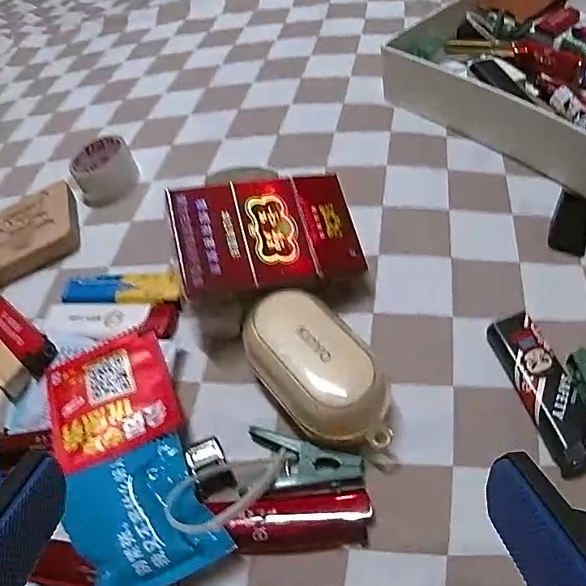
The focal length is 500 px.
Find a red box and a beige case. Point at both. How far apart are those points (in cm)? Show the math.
Red box: pixel (263, 233), depth ≈ 23.2 cm
Beige case: pixel (303, 353), depth ≈ 19.9 cm
Gap across the image ≈ 5.6 cm
Depth gap = 23.2 - 19.9 = 3.3 cm
Straight-line distance = sqrt(gap across the image^2 + depth gap^2) = sqrt(5.6^2 + 3.3^2) = 6.5 cm
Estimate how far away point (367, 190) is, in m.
0.297
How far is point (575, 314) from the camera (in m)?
0.228
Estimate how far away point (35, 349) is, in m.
0.241
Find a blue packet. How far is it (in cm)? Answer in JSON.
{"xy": [113, 518], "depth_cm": 18.1}
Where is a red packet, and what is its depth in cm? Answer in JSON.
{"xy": [109, 397], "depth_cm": 22.1}
